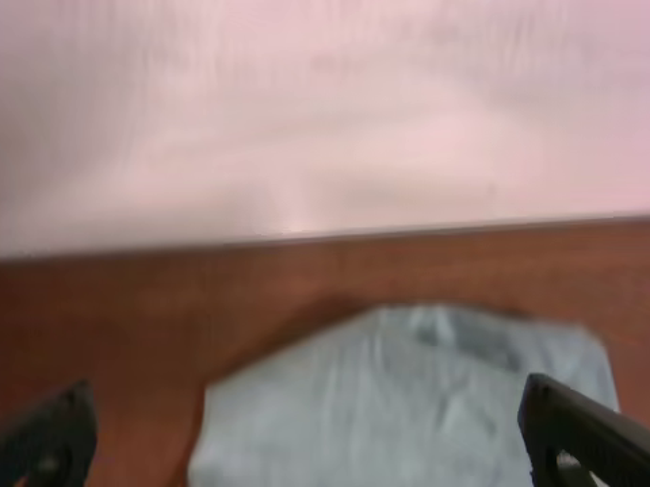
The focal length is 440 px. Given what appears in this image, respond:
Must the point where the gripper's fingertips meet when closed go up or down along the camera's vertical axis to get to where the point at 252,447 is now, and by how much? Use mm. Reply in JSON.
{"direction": "down", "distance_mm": 51}

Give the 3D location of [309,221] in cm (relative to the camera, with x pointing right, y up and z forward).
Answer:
(-0.8, 1.1, 21.1)

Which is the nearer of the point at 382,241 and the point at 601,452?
the point at 601,452

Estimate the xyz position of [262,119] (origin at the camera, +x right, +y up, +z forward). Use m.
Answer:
(-0.024, 0.047, 0.168)

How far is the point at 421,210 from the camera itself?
213 millimetres

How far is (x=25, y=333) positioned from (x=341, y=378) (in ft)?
0.491

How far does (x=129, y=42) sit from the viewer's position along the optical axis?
0.491ft

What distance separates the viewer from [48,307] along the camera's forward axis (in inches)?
8.14

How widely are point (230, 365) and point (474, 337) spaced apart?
113mm

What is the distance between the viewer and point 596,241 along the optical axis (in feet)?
0.759

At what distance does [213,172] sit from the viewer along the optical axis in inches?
7.22

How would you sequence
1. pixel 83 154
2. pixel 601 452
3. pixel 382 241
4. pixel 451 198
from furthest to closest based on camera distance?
pixel 382 241
pixel 451 198
pixel 83 154
pixel 601 452

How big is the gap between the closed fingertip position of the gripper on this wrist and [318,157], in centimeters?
11.2

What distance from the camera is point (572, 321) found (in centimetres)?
21.1

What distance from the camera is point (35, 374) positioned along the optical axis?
0.631 feet

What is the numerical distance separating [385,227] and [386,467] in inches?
4.28

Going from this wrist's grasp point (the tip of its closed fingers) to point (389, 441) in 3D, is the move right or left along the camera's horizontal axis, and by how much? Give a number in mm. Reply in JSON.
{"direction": "right", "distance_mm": 31}

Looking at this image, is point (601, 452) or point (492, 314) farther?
point (492, 314)

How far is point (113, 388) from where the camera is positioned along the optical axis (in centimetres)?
19.1

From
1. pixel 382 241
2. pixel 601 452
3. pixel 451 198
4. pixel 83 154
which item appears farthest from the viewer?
pixel 382 241

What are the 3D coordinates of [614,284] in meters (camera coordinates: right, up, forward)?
(0.143, -0.020, 0.220)

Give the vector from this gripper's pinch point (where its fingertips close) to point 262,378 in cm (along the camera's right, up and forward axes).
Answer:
(-2.4, -2.6, 9.9)

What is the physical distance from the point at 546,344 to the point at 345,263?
10.0 centimetres

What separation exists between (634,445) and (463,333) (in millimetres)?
144

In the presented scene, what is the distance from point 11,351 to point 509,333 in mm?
232

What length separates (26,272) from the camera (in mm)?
214

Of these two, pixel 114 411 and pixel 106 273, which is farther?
pixel 106 273
